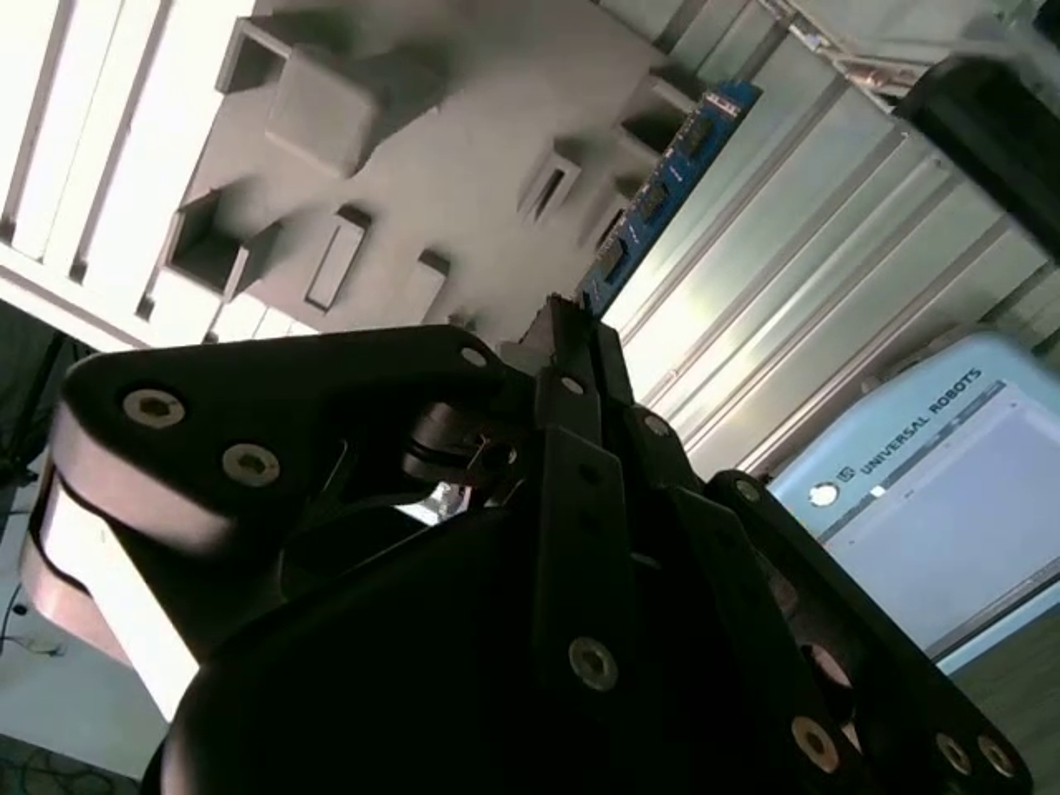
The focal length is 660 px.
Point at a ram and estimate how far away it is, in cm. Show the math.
Location: (669, 174)
Opposite edges: (582, 303), (741, 81)
Apparent size = sqrt((741 - 582)**2 + (303 - 81)**2) = 273 px
Real size ~ 6.4 cm
Depth = focal length * real size / apparent size = 660 * 6.4 / 273 = 15.5 cm
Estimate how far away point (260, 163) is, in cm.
32.8
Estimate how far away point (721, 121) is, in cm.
15.0
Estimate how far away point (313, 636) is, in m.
0.063
